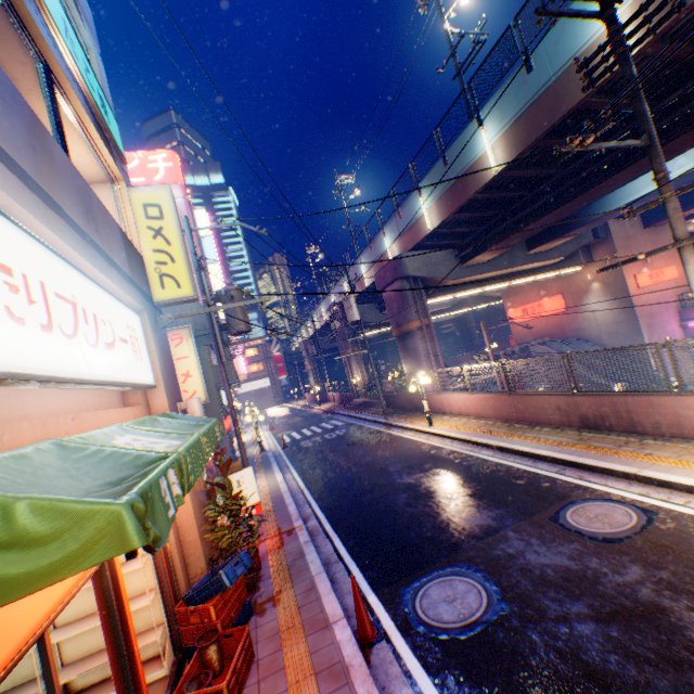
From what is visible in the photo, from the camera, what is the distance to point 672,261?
2725 centimetres

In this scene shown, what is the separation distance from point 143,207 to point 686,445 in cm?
1265

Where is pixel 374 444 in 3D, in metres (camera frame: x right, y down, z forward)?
(1.25, 4.40, 15.73)

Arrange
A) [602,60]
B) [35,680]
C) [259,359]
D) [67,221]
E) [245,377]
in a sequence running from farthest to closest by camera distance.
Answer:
[259,359] > [245,377] > [602,60] > [35,680] > [67,221]

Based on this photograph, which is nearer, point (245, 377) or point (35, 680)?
point (35, 680)

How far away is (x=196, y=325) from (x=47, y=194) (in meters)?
16.2

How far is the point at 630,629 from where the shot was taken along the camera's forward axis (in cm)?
396

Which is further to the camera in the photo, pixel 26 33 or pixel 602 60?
pixel 602 60

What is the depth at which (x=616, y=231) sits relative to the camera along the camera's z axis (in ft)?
85.0

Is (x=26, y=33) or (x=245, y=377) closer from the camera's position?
(x=26, y=33)

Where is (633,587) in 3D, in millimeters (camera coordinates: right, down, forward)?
(3732, 3126, 4516)

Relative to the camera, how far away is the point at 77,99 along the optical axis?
5.16 metres

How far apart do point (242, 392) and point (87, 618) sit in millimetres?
60162

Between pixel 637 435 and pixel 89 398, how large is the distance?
1133cm

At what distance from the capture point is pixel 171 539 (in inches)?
218

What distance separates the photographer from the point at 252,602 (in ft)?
19.7

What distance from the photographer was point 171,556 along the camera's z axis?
5422 millimetres

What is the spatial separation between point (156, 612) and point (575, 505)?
749cm

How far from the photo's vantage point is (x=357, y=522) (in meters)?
8.45

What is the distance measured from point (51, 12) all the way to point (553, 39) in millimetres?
12750

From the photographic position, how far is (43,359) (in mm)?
2730

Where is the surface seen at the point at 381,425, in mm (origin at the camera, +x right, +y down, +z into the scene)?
(1918, 4414, 19484)

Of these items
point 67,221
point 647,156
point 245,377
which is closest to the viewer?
point 67,221
